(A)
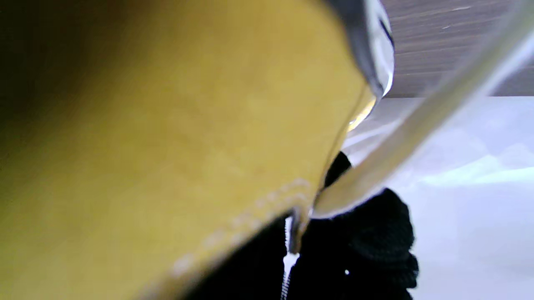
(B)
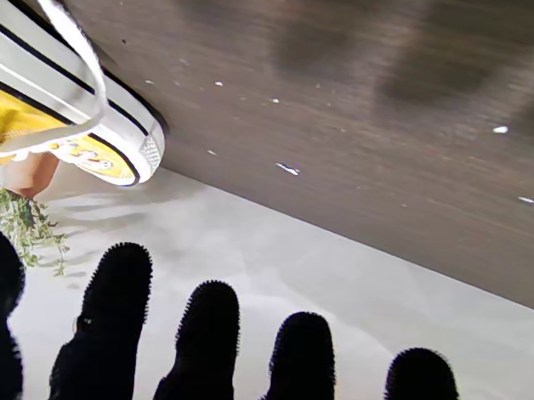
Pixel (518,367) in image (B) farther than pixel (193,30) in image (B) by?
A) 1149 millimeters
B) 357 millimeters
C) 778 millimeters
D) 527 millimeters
B
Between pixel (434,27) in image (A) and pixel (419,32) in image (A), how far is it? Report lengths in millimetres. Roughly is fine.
14 millimeters
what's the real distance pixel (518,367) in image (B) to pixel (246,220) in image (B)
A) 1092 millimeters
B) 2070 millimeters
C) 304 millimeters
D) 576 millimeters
C
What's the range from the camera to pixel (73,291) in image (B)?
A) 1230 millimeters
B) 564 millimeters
B
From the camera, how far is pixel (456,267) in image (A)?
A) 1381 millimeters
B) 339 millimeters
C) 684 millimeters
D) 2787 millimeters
B
